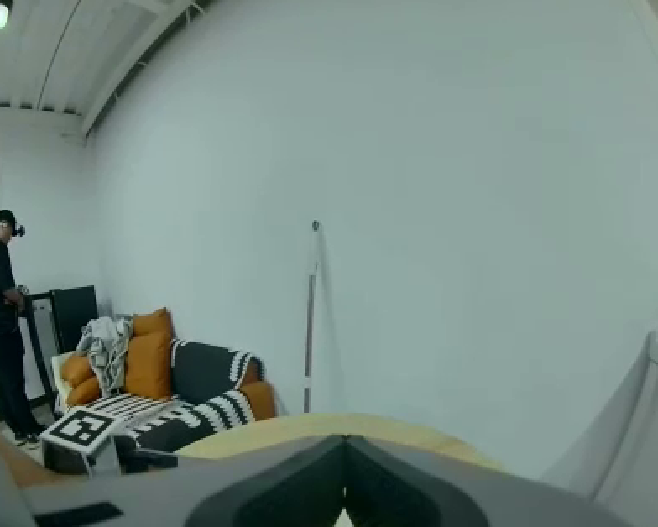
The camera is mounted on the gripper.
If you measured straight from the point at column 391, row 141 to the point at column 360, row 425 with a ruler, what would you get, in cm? Around 71.6cm
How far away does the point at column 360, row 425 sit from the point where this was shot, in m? Around 0.388m
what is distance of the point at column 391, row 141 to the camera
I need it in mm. Around 696mm
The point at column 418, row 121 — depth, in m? Around 0.656m
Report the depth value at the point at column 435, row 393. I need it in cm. Around 63.7cm
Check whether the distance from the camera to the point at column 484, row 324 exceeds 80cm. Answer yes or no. No
